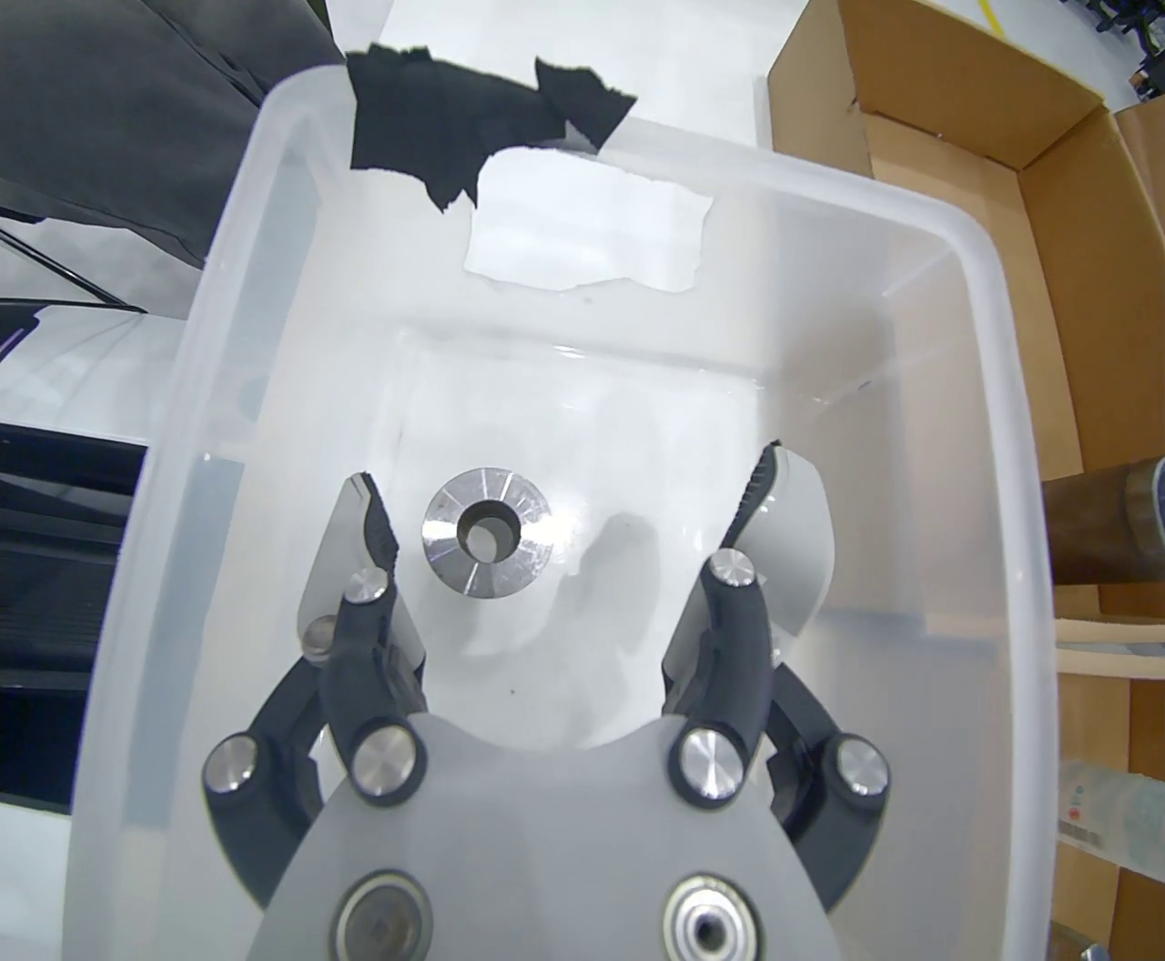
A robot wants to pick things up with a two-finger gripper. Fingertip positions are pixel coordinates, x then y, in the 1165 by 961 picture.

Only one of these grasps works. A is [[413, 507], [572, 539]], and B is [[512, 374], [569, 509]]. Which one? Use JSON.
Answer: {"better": "A", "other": "slips"}

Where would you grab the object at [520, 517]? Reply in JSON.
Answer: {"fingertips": [[405, 559], [572, 518]]}

